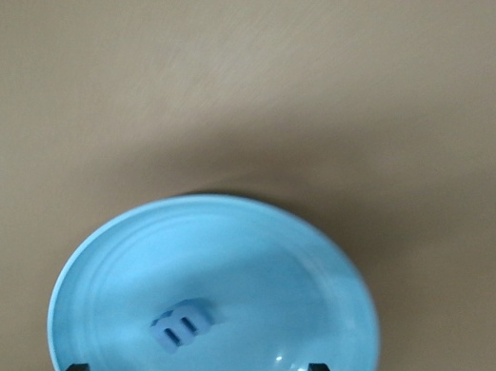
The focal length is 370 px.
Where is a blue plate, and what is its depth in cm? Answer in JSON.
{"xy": [231, 276], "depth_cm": 22.5}
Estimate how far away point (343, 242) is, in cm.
22.1
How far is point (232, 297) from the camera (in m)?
0.23
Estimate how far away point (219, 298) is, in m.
0.23
